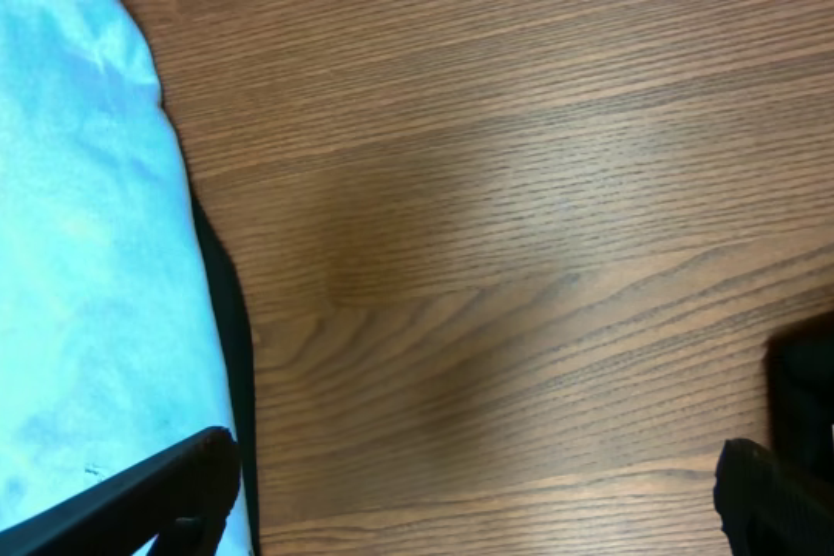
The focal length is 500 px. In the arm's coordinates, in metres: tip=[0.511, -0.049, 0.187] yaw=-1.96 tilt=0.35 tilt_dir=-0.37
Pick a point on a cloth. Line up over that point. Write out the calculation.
Cloth: pixel (105, 380)
Where the gripper would land: (481, 304)
Gap right in the picture ≈ -0.208 m
Gap up in the picture ≈ -0.043 m
Picture right, in the arm's axes = (cos(yaw), sin(yaw)) = (cos(-1.96), sin(-1.96)) = (-0.379, -0.925)
Picture up, in the arm's axes = (-sin(yaw), cos(yaw)) = (0.925, -0.379)
Move = gap right · picture right + gap up · picture up = -0.208 · (-0.379, -0.925) + (-0.043) · (0.925, -0.379) = (0.039, 0.209) m
Target = tip + move = (0.511, -0.049) + (0.039, 0.209) = (0.550, 0.160) m
Distance to move = √(0.039² + 0.209²) = 0.213 m
Lined up to begin with (within 0.02 m)? 0.213 ≥ 0.02, so no
